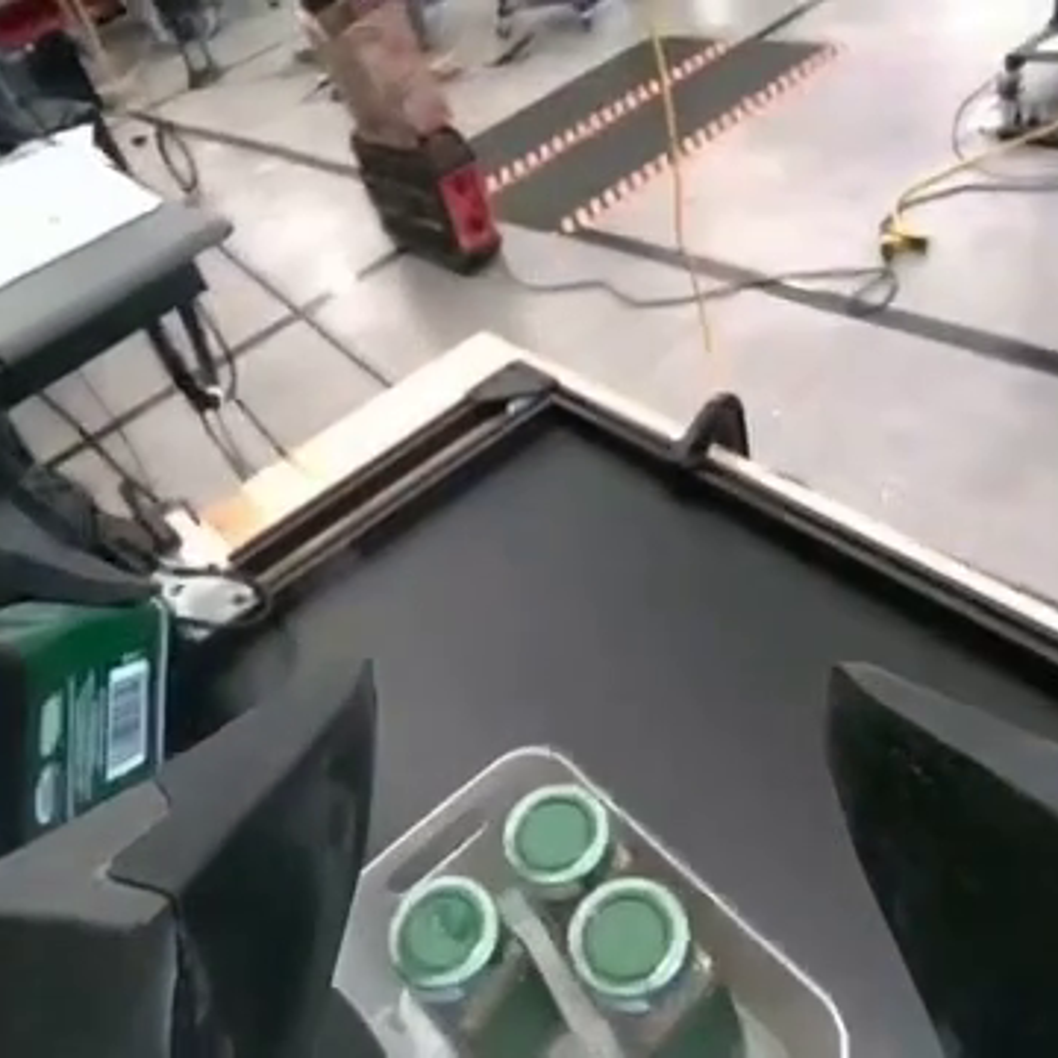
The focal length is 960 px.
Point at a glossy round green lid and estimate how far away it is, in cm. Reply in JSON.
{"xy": [448, 924], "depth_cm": 36.7}
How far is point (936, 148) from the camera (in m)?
2.908
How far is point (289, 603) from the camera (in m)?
0.726
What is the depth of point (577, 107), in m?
3.948
